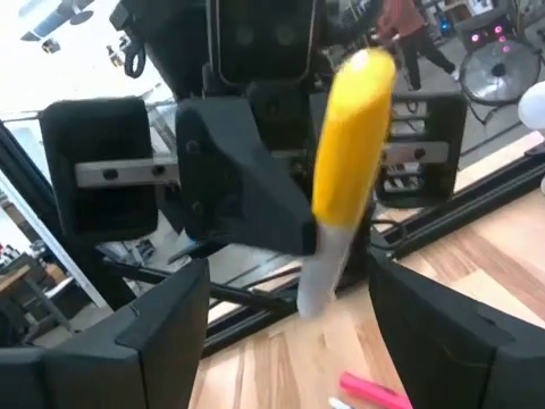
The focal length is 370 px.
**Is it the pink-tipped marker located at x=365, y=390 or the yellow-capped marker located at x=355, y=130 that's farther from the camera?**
Between the pink-tipped marker located at x=365, y=390 and the yellow-capped marker located at x=355, y=130, the one lying at greater depth is the pink-tipped marker.

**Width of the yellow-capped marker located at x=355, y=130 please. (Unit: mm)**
Width-wise, the yellow-capped marker located at x=355, y=130 comes in at 12 millimetres.

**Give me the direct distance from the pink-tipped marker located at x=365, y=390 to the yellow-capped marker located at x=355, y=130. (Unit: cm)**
Measured in 3D, the distance from the pink-tipped marker located at x=365, y=390 to the yellow-capped marker located at x=355, y=130 is 38.8 centimetres.

